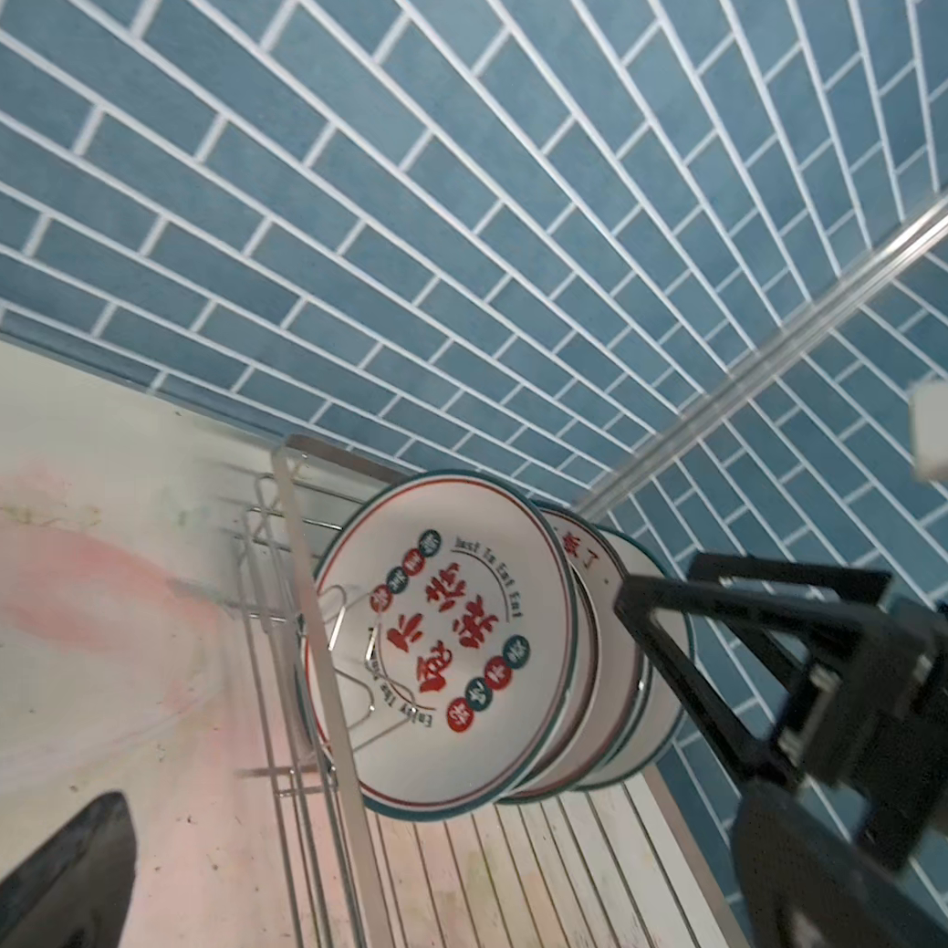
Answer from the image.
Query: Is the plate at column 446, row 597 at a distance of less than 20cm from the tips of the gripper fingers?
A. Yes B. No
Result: B
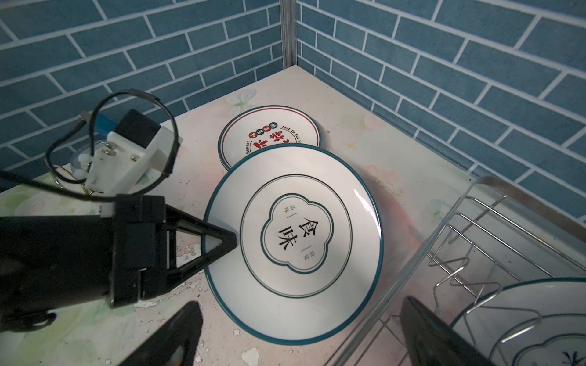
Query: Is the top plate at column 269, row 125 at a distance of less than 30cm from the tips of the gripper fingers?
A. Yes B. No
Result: B
